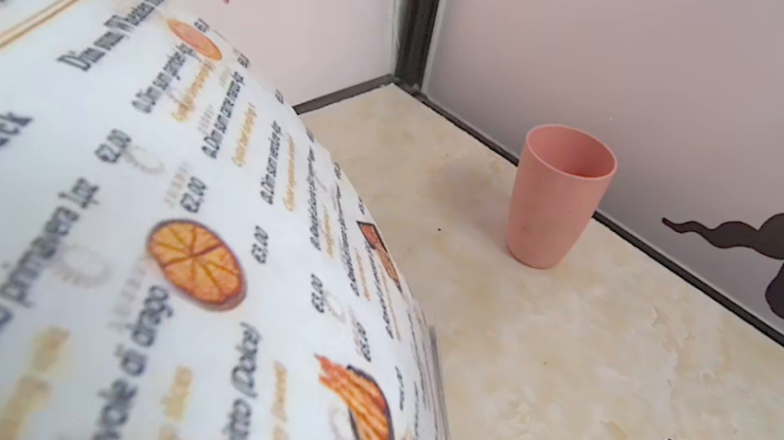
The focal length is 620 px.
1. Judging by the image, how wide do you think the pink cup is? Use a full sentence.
For the pink cup, the width is 69 mm.
